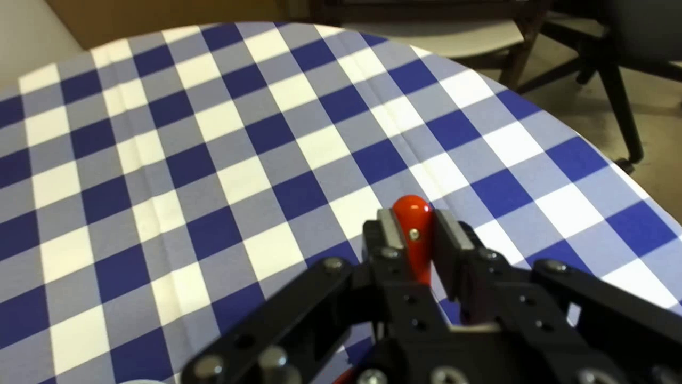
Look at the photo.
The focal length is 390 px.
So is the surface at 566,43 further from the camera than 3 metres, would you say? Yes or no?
No.
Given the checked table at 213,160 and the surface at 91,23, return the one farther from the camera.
surface at 91,23
